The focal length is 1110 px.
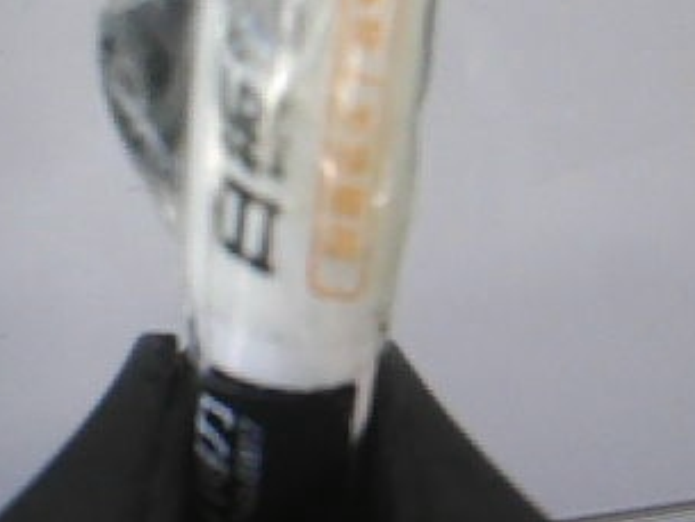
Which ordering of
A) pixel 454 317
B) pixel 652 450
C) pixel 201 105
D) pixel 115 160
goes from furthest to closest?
1. pixel 652 450
2. pixel 454 317
3. pixel 115 160
4. pixel 201 105

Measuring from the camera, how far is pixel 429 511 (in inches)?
3.36

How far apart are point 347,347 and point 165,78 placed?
1.06 inches

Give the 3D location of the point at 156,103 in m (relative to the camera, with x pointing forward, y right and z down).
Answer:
(0.093, -0.016, -0.013)

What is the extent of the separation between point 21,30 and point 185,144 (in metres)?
0.133

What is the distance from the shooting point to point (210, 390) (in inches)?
3.84

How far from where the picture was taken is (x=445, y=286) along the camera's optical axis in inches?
11.56

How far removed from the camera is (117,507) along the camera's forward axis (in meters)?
0.083

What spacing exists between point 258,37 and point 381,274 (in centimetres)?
2.2

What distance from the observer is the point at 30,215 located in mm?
237

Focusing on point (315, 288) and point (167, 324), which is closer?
point (315, 288)

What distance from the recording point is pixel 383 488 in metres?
0.092

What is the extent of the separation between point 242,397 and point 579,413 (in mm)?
271

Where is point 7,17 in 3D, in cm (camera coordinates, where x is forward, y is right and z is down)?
(20.4, -6.4, -4.6)

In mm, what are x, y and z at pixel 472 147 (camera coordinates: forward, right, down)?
(263, 29, -27)

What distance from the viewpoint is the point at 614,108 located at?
0.267 m

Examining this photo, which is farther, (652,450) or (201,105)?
(652,450)

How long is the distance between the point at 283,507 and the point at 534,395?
246 mm

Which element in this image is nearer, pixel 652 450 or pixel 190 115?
pixel 190 115

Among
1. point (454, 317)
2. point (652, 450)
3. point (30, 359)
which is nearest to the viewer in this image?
point (30, 359)

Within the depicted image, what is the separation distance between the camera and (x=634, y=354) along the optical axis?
337mm

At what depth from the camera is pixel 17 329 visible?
0.848 feet
